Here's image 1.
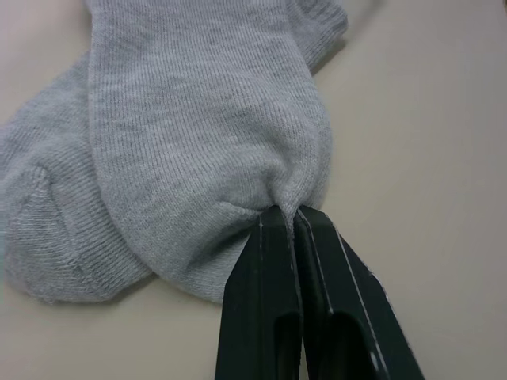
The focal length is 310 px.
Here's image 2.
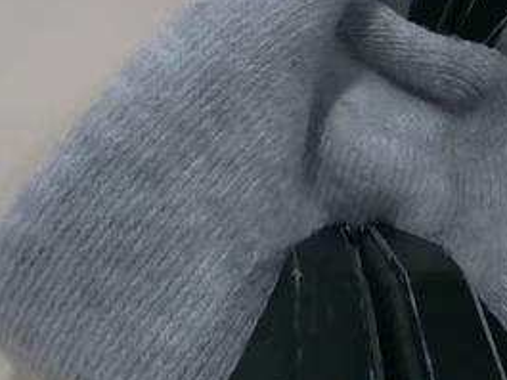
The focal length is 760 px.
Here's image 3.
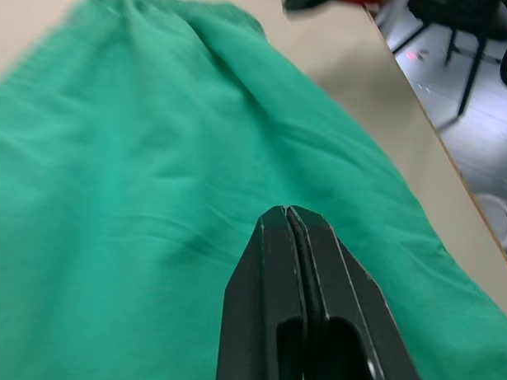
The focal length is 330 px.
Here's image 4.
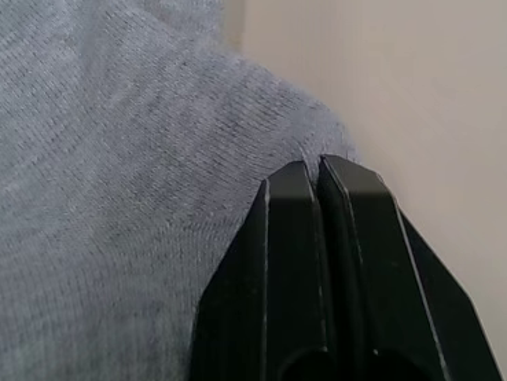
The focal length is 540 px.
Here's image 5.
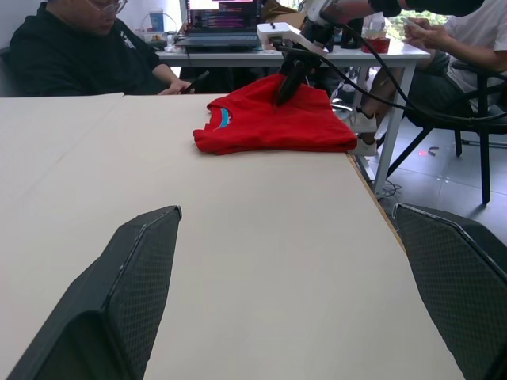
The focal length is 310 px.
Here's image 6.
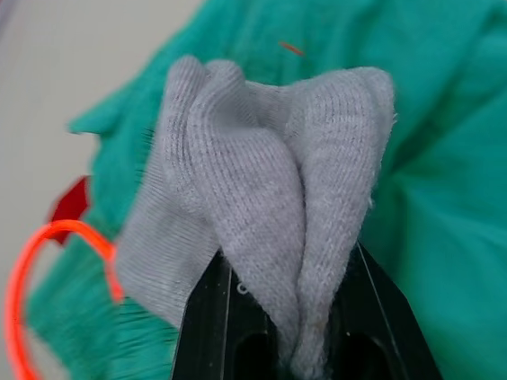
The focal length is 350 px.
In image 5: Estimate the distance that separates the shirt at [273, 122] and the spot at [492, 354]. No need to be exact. Measured point to point, the shirt at [273, 122] and the spot at [492, 354] are 17 inches apart.
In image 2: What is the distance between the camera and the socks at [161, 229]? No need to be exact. The socks at [161, 229] appears at a camera distance of 3 inches.
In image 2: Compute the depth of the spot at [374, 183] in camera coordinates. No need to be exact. The spot at [374, 183] lies at roughly 4 inches from the camera.
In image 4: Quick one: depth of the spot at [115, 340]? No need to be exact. Seen from the camera, the spot at [115, 340] lies at a depth of 3 inches.
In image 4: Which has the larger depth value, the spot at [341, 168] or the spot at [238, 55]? Of the spot at [341, 168] and the spot at [238, 55], the one with the larger depth is the spot at [238, 55].
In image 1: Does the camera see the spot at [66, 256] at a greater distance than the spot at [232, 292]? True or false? True
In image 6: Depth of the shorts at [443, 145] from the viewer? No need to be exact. Measured from the camera, the shorts at [443, 145] is 4 inches away.
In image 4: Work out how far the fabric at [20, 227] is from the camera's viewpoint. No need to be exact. The distance between the lens and the fabric at [20, 227] is 4 inches.
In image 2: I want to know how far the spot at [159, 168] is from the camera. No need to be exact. Seen from the camera, the spot at [159, 168] lies at a depth of 3 inches.
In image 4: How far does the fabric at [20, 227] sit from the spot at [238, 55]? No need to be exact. The fabric at [20, 227] lies at a distance from the spot at [238, 55] of about 2 inches.
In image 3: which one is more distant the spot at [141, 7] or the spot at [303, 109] Comparing the spot at [141, 7] with the spot at [303, 109], the object at greater depth is the spot at [141, 7].
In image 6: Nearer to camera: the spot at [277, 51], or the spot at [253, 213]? Of the spot at [277, 51] and the spot at [253, 213], nearest the camera position is the spot at [253, 213].
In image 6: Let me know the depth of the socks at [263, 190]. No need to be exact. The camera sees the socks at [263, 190] at a depth of 3 inches.
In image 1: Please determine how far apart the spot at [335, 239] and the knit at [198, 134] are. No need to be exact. The Euclidean distance from the spot at [335, 239] to the knit at [198, 134] measures 2 inches.
